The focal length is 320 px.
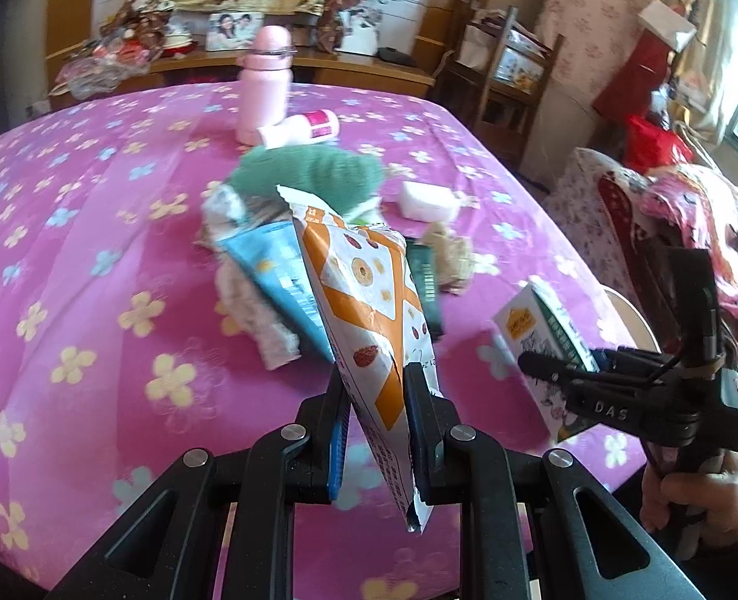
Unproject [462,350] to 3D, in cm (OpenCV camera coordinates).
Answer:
(7.5, 4.1, 25.1)

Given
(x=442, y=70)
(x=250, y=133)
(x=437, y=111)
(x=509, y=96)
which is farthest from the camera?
(x=442, y=70)

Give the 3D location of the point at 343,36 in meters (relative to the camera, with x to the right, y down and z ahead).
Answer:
(-0.132, -1.270, 1.173)

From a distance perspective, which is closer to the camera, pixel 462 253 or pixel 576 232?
pixel 462 253

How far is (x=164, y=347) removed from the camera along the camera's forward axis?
7.63 inches

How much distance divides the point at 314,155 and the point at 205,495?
243 mm

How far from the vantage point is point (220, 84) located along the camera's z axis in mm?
563

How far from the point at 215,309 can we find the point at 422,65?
6.038 ft

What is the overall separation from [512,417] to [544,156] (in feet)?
5.883

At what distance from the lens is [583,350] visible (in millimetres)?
195

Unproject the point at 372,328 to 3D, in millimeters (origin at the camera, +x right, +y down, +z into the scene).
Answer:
(1, 8, 96)

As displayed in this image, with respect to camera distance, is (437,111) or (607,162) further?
(607,162)

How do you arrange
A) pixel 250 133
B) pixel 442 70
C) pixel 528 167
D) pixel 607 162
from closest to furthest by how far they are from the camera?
pixel 250 133 < pixel 607 162 < pixel 442 70 < pixel 528 167

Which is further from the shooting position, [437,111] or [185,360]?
[437,111]

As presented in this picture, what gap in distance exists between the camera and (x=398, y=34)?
129.3cm

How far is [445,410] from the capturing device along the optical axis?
87mm

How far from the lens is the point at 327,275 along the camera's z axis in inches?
3.67

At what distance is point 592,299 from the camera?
1.133ft

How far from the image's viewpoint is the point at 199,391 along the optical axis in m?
0.183

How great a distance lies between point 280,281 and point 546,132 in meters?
1.842

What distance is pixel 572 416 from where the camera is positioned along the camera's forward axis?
19.0 cm

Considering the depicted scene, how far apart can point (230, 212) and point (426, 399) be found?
21.5cm

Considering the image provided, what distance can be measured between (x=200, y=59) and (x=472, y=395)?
1.498m
